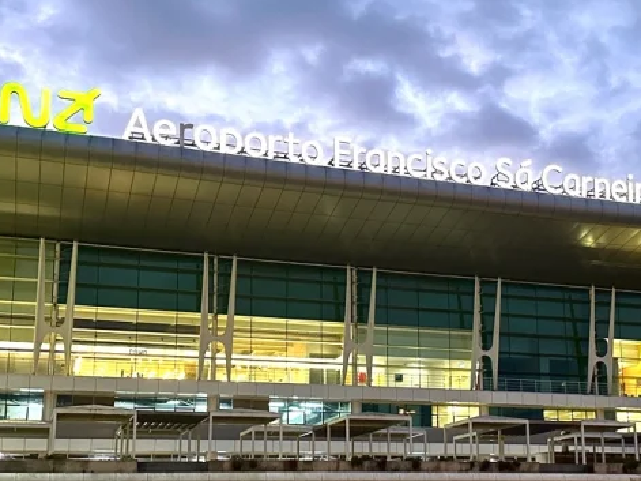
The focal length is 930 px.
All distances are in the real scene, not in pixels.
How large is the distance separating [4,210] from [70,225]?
3.29 meters

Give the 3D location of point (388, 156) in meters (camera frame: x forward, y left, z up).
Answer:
(49.12, -3.60, 4.36)

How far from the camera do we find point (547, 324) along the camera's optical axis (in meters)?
58.2

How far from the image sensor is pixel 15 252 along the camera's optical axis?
169 feet

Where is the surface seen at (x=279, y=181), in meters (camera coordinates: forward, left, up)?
(45.58, 1.88, 2.75)

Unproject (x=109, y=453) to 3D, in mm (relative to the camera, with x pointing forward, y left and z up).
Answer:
(47638, 10560, -10732)

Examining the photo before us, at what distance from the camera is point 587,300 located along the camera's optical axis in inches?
2343

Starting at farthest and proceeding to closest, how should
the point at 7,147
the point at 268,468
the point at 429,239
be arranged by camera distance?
the point at 429,239, the point at 7,147, the point at 268,468

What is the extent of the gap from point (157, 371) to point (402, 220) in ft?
51.4

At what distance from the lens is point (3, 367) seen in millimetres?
50017

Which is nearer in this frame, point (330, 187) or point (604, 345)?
point (330, 187)

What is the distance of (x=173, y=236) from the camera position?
167ft

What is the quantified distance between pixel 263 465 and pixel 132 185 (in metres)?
17.9

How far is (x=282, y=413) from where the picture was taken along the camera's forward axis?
51105 millimetres

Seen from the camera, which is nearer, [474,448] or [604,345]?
[474,448]

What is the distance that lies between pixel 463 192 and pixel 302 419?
16.6 meters

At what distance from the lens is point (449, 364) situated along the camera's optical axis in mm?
56276

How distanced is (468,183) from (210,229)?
1372cm

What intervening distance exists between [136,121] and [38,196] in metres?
6.09

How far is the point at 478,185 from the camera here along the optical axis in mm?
47393

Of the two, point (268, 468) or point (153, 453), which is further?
point (153, 453)

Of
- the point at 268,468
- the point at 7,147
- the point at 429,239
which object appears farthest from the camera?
the point at 429,239

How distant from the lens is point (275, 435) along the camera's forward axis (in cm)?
5057
